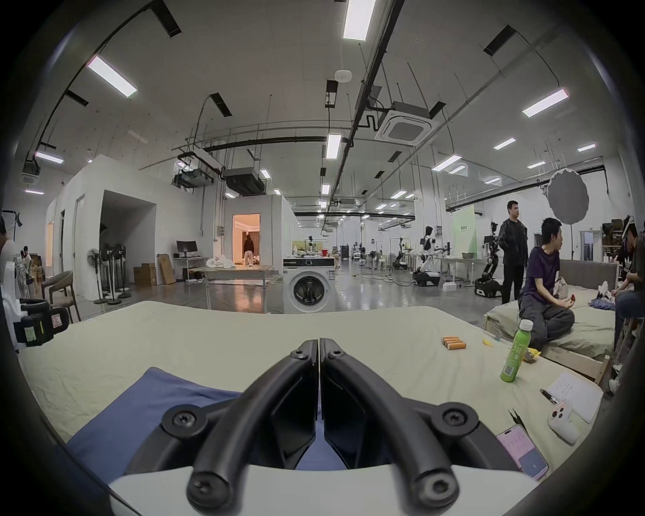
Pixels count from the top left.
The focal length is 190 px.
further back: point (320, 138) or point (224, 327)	point (320, 138)
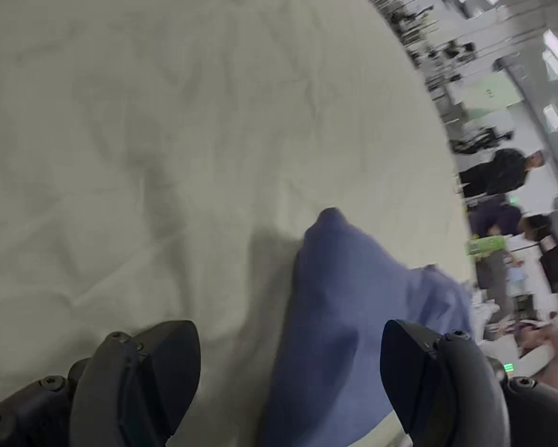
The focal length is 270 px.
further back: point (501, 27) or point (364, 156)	point (501, 27)
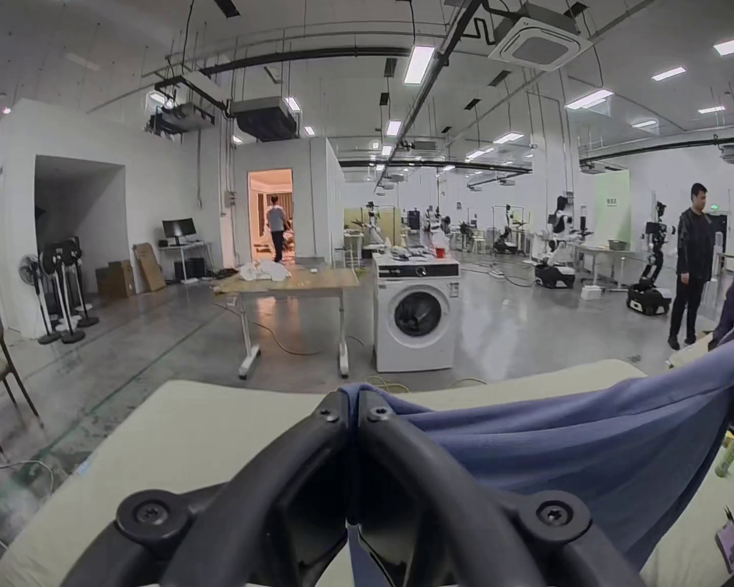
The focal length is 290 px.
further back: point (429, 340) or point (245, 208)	point (245, 208)
